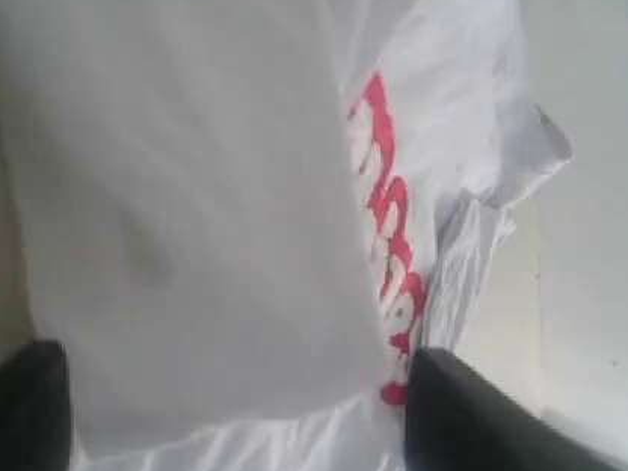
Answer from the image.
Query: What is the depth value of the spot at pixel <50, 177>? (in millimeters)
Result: 152 millimeters
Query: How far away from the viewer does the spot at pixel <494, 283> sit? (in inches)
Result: 27.4 inches
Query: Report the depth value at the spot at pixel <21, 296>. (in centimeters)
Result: 15.8 centimeters
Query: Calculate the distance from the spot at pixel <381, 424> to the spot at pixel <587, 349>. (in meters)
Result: 0.912 meters
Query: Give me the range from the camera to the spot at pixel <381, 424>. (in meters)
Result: 0.418 meters
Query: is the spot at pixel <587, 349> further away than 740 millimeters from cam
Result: yes
